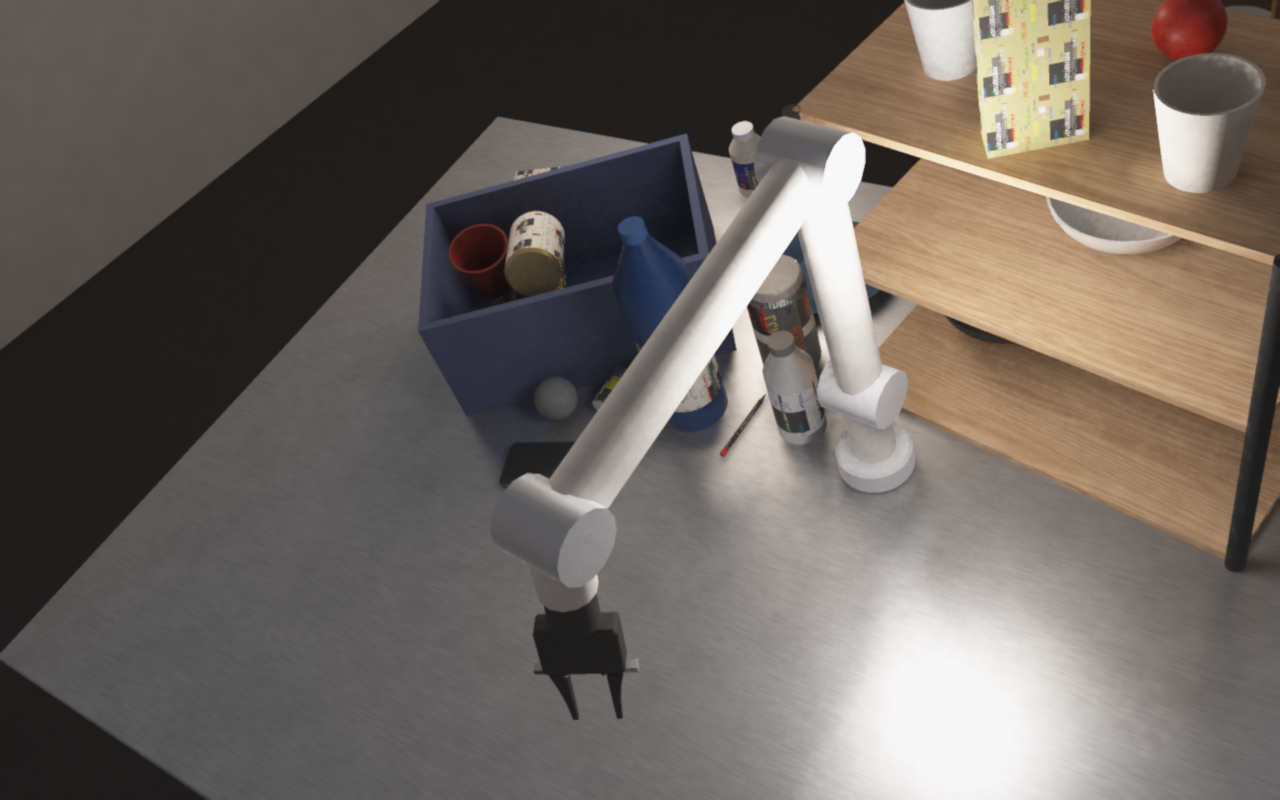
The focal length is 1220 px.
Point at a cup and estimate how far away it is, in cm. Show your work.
Location: (481, 255)
Edges: (477, 225), (481, 296)
Span in the image = sqrt((481 - 477)^2 + (296 - 225)^2) = 71 px
Actual span: about 9.7 cm
Depth = focal length * actual span / span in the image = 1220 * 9.7 / 71 = 166.7 cm
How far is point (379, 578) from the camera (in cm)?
151.8
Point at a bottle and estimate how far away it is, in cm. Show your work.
Location: (744, 157)
Edges: (741, 193), (746, 122)
Span in the image = sqrt((746 - 741)^2 + (193 - 122)^2) = 71 px
Actual span: about 10.8 cm
Depth = focal length * actual span / span in the image = 1220 * 10.8 / 71 = 185.6 cm
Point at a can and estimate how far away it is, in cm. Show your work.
Location: (535, 254)
Edges: (507, 251), (562, 257)
Span in the image = sqrt((562 - 507)^2 + (257 - 251)^2) = 55 px
Actual span: about 7.0 cm
Depth = focal length * actual span / span in the image = 1220 * 7.0 / 55 = 155.3 cm
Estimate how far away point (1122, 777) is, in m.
1.129
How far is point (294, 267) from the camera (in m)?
3.458
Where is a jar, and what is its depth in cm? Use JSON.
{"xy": [784, 309], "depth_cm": 145.8}
